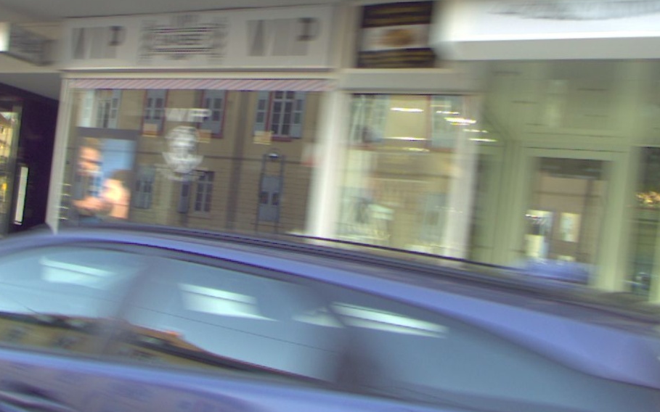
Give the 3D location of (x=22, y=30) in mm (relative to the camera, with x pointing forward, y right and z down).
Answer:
(7401, -3341, -1850)

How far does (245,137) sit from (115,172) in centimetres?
684

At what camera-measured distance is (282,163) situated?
50.1 feet

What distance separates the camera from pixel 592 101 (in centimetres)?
608

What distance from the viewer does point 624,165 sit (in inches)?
311

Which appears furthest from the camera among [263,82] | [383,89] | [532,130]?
[532,130]

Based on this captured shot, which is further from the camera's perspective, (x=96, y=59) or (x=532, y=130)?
(x=532, y=130)

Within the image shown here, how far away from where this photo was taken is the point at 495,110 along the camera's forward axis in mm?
6714

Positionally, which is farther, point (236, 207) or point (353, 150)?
point (236, 207)

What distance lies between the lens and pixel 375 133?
23.3ft

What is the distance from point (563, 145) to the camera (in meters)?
8.11

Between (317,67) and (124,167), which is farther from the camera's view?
(124,167)

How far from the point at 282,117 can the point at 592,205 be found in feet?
18.1

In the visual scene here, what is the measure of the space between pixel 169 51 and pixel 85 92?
1.34 metres

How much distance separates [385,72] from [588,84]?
59.6 inches

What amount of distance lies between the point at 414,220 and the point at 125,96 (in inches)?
148

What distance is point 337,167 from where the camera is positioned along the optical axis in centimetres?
644

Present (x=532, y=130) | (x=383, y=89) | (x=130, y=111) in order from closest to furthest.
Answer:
1. (x=383, y=89)
2. (x=532, y=130)
3. (x=130, y=111)

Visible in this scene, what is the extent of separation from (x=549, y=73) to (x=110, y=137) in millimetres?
4317

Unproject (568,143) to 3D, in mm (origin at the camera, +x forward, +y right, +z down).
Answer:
(8089, 2415, -616)

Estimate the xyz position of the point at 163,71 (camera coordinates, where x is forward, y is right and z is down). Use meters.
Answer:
(7.09, -1.69, -1.31)

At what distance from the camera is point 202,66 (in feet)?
22.6

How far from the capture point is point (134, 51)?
7.17m
